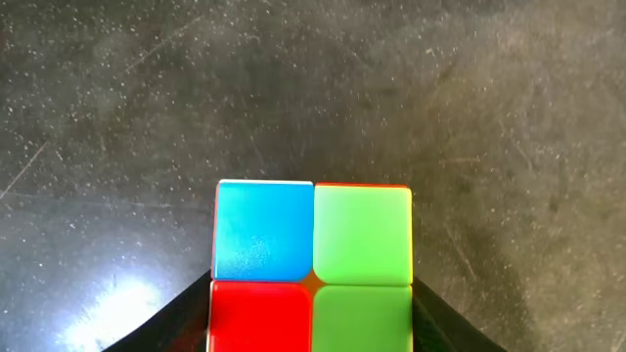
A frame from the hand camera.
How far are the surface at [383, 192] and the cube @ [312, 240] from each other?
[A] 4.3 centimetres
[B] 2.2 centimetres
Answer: [B]
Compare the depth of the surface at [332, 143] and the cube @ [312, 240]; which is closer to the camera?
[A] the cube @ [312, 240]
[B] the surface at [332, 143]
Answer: [A]
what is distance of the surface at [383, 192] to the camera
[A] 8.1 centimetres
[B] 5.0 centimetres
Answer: [A]
